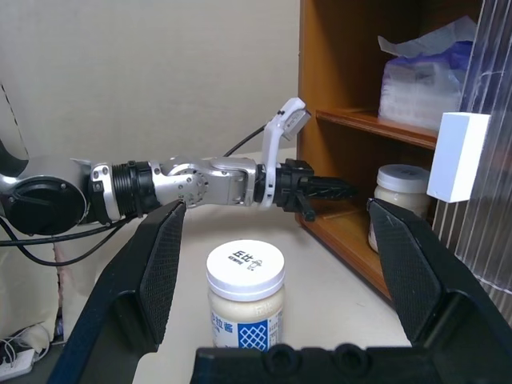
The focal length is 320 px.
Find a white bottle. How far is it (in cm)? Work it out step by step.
Pixel: (246, 268)
Opposite edges: (209, 295), (284, 295)
Size in pixels = 284 − 209 = 75 px
Actual size ≈ 5.4 cm
Distance = focal length × actual size / size in pixels = 320 × 5.4 / 75 = 23.0 cm
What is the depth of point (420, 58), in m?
0.278
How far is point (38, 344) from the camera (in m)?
1.080
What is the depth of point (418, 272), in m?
0.075
